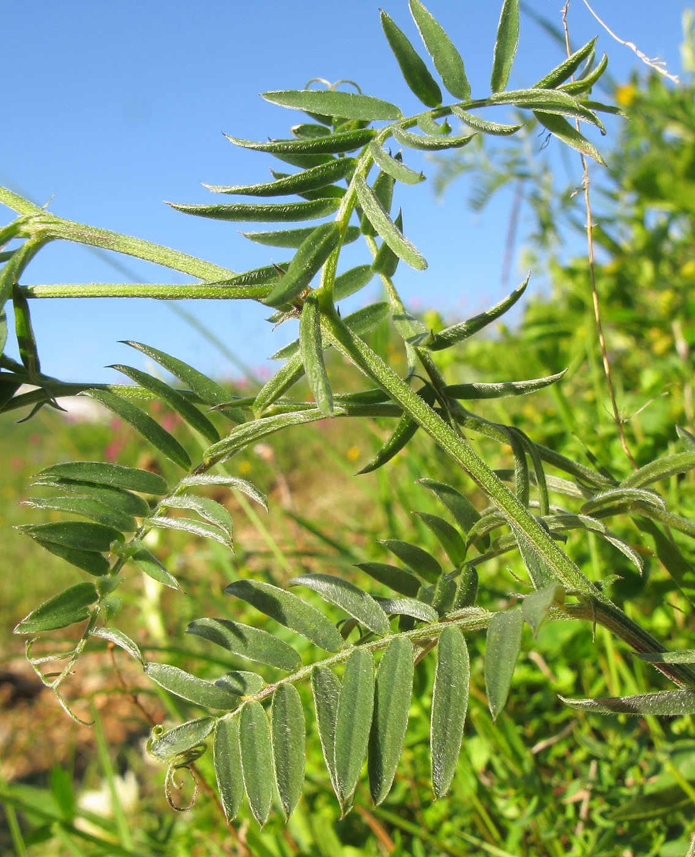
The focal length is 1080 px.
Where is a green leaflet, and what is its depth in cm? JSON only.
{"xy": [262, 210], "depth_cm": 13.4}
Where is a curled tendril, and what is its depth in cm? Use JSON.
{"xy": [177, 766], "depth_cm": 13.8}
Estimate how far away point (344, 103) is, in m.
0.142
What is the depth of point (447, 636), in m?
0.132
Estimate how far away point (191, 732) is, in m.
0.134
